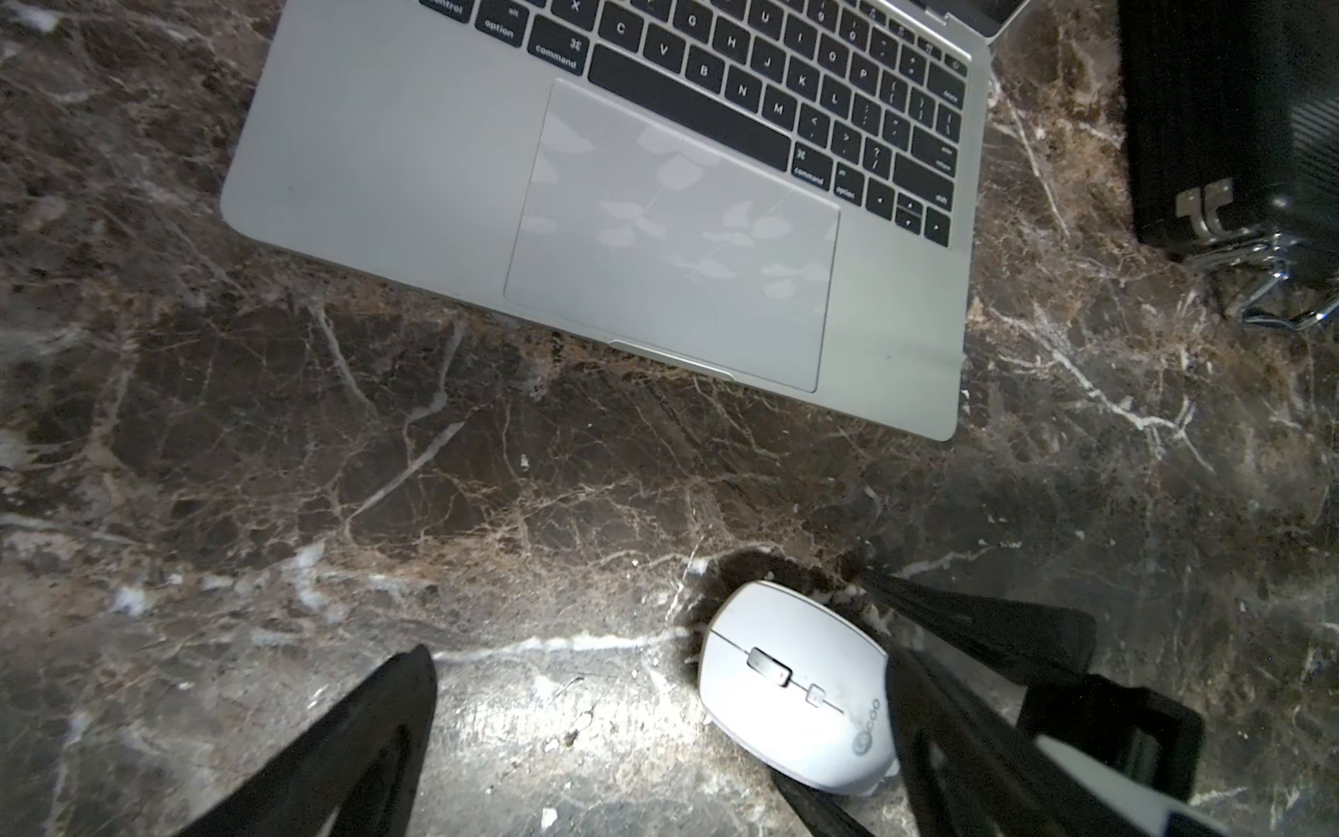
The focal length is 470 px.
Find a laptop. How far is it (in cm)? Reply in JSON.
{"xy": [685, 181], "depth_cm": 19.5}
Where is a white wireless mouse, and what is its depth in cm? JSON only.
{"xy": [792, 667], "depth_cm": 17.7}
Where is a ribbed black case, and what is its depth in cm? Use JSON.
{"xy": [1211, 42], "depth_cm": 27.8}
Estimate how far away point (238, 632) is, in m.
0.142
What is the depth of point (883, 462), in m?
0.229
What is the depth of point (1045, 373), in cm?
27.2
